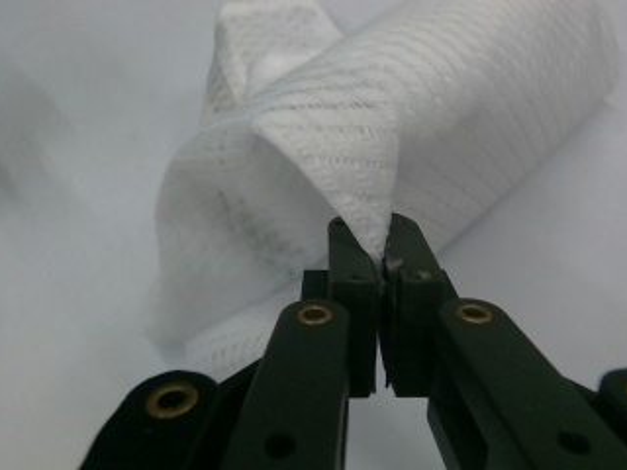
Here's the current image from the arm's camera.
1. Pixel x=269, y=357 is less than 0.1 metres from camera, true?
yes
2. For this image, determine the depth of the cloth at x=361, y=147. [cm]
about 10.4 centimetres
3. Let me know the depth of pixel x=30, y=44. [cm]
about 30.8 centimetres
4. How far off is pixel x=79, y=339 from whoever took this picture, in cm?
about 19.1 centimetres
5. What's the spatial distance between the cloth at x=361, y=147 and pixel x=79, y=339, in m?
about 0.157 metres
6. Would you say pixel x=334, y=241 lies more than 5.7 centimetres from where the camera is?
yes
